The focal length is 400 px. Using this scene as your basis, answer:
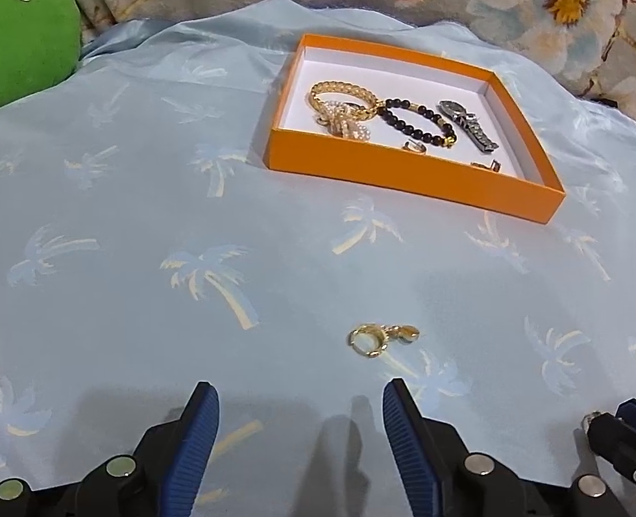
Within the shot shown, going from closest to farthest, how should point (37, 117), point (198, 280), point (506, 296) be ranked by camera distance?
point (198, 280) < point (506, 296) < point (37, 117)

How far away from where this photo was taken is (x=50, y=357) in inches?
5.17

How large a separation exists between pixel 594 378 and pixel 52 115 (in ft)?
1.389

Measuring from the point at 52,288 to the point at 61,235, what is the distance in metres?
0.038

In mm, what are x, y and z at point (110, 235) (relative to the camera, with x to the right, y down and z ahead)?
(-107, -13, 187)

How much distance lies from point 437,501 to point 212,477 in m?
0.078

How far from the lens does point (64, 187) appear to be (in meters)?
0.210

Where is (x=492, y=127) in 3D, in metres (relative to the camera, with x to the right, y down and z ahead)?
(0.168, -0.127, 0.343)

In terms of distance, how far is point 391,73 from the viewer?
1.263 ft

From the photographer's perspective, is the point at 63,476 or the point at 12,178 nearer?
the point at 63,476

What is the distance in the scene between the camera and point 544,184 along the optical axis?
26.7 centimetres

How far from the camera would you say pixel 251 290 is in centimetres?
17.6

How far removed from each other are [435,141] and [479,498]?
0.285 meters

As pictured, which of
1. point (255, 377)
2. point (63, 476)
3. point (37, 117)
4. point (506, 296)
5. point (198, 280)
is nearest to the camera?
point (63, 476)

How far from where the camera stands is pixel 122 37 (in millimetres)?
420

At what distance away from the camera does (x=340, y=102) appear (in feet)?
1.059

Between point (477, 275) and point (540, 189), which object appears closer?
point (477, 275)

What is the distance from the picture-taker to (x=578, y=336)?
0.185 metres

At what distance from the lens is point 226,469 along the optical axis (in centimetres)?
11.6

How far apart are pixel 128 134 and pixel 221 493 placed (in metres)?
0.248

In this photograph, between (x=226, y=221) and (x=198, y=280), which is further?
(x=226, y=221)

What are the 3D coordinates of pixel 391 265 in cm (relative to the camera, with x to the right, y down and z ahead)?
(3.7, 0.4, 20.1)

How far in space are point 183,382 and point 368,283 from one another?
0.097m
